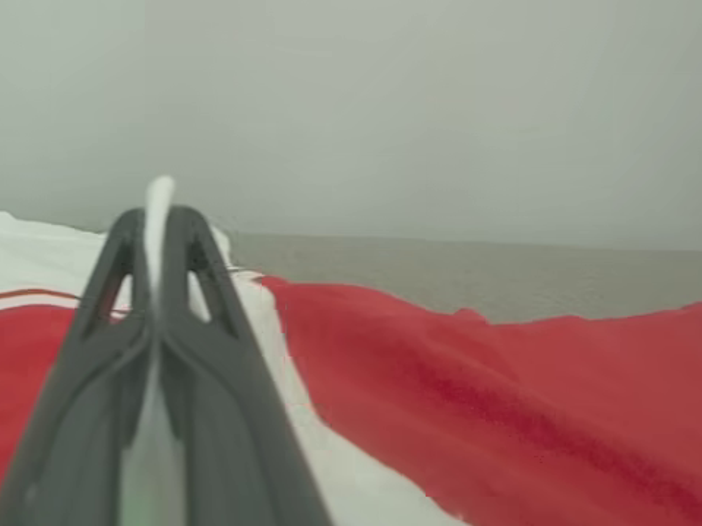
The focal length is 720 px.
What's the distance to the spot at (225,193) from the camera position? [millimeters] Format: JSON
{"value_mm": 572}
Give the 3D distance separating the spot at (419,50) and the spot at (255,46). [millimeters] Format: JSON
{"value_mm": 134}
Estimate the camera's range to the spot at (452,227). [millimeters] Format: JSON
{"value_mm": 684}
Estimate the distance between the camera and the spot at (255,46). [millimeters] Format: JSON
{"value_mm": 520}
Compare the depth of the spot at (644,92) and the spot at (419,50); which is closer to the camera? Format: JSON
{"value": "spot at (419,50)"}
